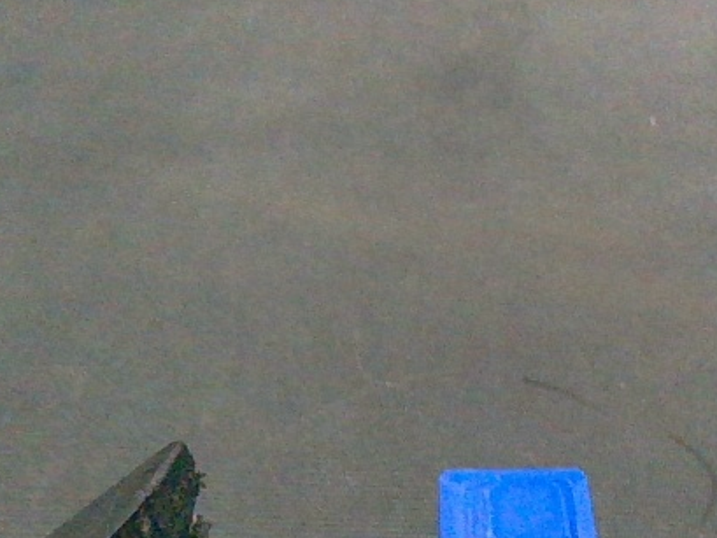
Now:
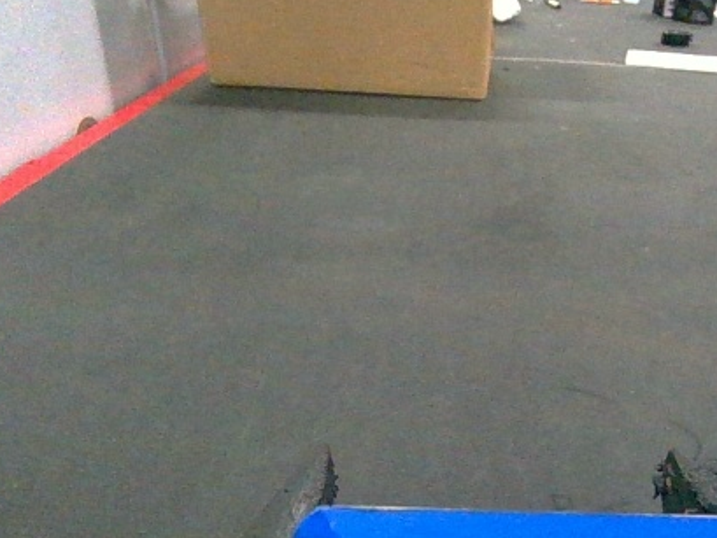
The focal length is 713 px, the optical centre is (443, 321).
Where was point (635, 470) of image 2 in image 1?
out of view
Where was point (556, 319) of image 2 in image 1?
[518, 252]
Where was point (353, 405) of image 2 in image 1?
[208, 428]
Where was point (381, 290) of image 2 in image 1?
[272, 207]
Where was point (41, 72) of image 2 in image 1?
out of view
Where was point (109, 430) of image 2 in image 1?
out of view
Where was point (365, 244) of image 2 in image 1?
[259, 125]
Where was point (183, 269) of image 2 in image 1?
out of view
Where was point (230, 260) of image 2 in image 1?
[65, 160]
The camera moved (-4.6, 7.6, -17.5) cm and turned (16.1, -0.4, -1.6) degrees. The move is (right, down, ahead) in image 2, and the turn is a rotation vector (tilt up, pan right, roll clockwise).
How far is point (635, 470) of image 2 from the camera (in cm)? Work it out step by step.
In image 1: out of view, so can't triangulate
Depth ≈ 42.0 cm
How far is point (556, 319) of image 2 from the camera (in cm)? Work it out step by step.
In image 1: (518, 252)
Lens distortion: small
Without the rotation = (518, 252) rotated by (-16.1, 0.4, 1.6) degrees = (523, 456)
Parallax in y = 456 - 319 = 137 px
Pixels from centre = 456 - 321 = 135 px
Depth = (focal length · move down - pixels from centre · move ahead) / parallax = (713 · 7.6 - 135 · (-17.5)) / 137 = (5418.8 - (-2362.5)) / 137 = 7781.3 / 137 = 56.8 cm
